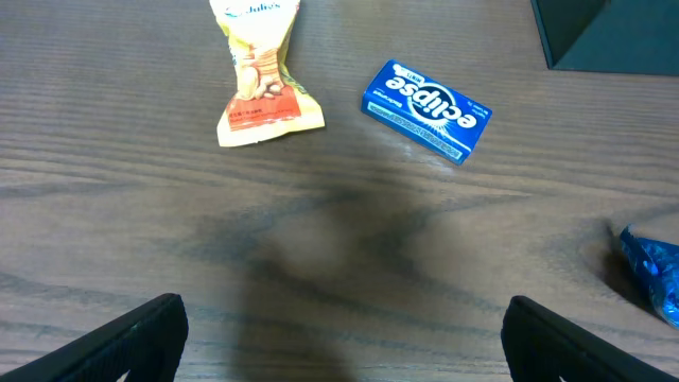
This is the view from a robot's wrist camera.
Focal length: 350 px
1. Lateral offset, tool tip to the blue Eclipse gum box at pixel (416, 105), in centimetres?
Right: 4.7 cm
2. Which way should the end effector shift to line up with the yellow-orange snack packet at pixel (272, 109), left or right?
Left
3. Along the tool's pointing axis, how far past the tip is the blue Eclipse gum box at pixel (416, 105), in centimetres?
Approx. 14.6 cm
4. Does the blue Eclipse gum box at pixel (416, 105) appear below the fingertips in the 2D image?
No
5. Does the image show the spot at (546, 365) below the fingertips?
Yes
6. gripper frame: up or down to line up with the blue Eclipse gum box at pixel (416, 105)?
Up
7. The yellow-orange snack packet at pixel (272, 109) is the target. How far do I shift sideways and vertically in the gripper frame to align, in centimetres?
Left: 4.2 cm / up: 2.4 cm
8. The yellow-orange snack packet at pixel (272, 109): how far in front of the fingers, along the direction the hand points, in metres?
Approx. 0.140 m
